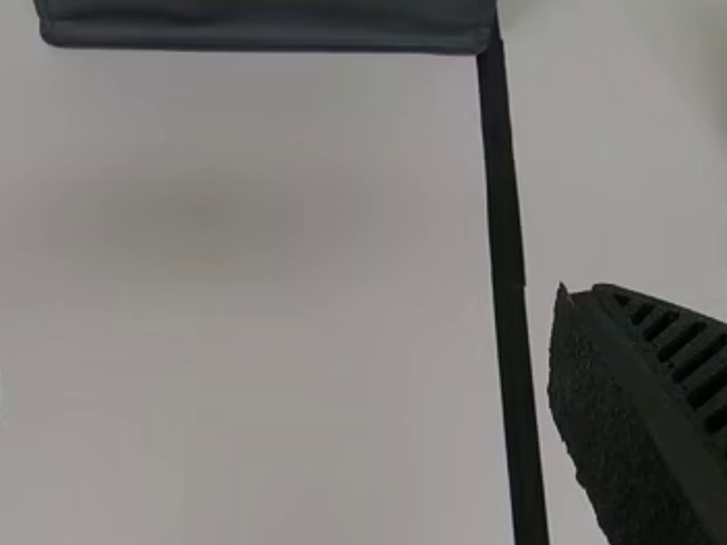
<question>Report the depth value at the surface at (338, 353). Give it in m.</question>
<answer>0.45 metres</answer>
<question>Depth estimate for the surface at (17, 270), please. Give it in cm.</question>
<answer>46 centimetres</answer>
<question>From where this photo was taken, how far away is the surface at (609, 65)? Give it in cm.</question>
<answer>54 centimetres</answer>
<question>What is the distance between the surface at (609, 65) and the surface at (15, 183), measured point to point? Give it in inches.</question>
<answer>15 inches</answer>
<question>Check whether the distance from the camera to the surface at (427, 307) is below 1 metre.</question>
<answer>yes</answer>
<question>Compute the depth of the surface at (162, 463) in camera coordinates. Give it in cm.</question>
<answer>42 centimetres</answer>
